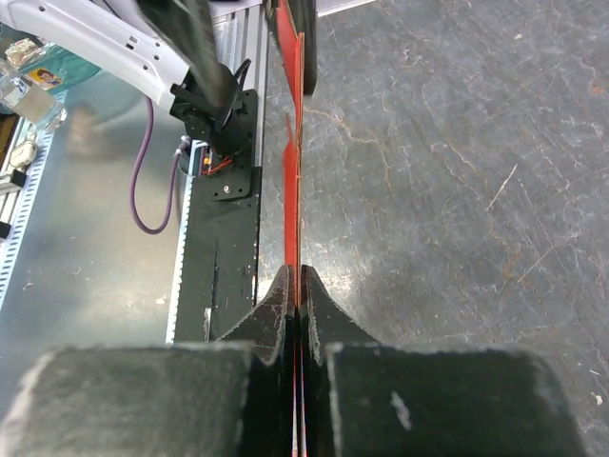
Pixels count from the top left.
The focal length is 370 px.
Please determine how far apart the spot at (x=403, y=76) and the spot at (x=313, y=240) are. Report lengths in mm. No need to be exact.
275
Along the viewing direction, how far away is the spot at (x=313, y=240)? Report lengths in mm. No need to be exact.
487
Camera distance of the spot at (x=549, y=357)? Report lengths in mm. No need to be exact.
361
At what distance from the camera does the spot at (x=574, y=372) appear? Report lengths in mm. No need to be exact.
351
What depth would a depth sensor at the camera report for the spot at (x=416, y=336)? Report lengths in mm. No need to be exact.
406
Which one's nearer, the spot at (x=380, y=111) or the spot at (x=99, y=178)?
spot at (x=380, y=111)
